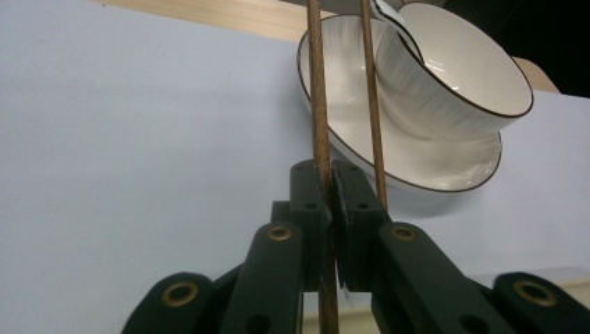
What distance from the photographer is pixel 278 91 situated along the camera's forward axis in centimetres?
23.5

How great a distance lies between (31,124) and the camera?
161 millimetres

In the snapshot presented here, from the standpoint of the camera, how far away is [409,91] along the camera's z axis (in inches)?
7.67

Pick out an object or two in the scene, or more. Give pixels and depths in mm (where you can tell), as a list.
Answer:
- white plate (425, 170): 232 mm
- brown chopstick (320, 98)
- white bowl (451, 77)

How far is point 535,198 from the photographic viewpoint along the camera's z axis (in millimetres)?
271

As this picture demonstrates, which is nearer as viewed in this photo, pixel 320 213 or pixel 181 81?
pixel 320 213

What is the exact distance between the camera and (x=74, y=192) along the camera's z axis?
15.1 centimetres

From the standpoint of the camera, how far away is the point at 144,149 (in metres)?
0.175

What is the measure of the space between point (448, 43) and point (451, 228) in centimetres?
14.9

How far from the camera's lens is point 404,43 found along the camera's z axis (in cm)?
18.8

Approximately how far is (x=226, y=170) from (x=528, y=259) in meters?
0.235

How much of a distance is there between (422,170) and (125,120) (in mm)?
208

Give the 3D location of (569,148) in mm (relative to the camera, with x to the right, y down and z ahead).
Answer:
(309, -21, 338)

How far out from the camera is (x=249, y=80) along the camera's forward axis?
23.2 centimetres

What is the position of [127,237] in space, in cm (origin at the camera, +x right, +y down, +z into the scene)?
(-8.3, 3.5, 14.9)

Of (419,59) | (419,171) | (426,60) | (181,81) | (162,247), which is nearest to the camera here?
(162,247)

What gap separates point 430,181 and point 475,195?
53 mm

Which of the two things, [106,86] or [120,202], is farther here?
[106,86]
